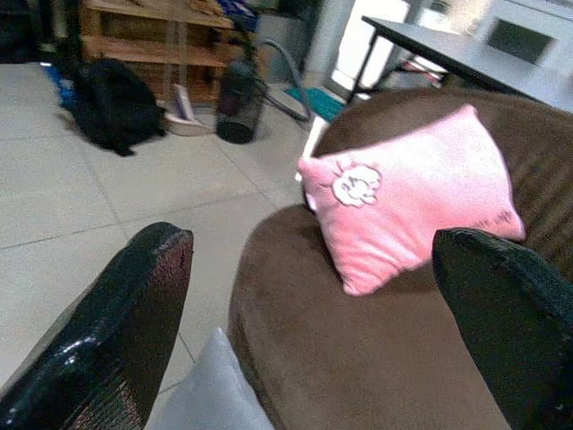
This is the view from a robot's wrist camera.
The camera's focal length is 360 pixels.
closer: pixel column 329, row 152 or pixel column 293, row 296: pixel column 293, row 296
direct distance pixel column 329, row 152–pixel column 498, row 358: 67.8 centimetres
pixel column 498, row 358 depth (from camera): 7.7 centimetres
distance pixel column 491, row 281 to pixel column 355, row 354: 49.9 centimetres
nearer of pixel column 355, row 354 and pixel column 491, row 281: pixel column 491, row 281
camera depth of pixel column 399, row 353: 54.9 centimetres
